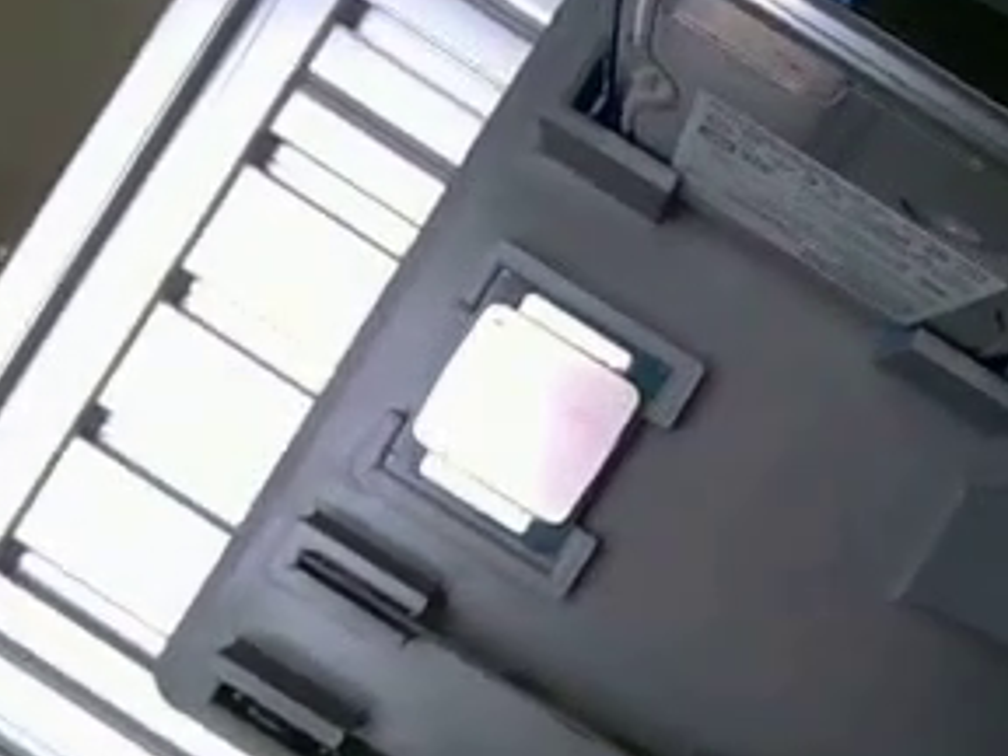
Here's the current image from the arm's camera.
Input: Confirm or deny: the square silver processor at [533, 404] is wider than 0.07 meters. (Y/N)
Output: N.
Input: The hard drive at [971, 155] from the square silver processor at [533, 404], distance? (in m)
Output: distance from the hard drive at [971, 155] to the square silver processor at [533, 404] is roughly 0.143 meters
Input: Is the hard drive farther from the camera than the square silver processor at [533, 404], or is it the other way around?
Output: Of the hard drive and the square silver processor at [533, 404], the one sitting further away is the square silver processor.
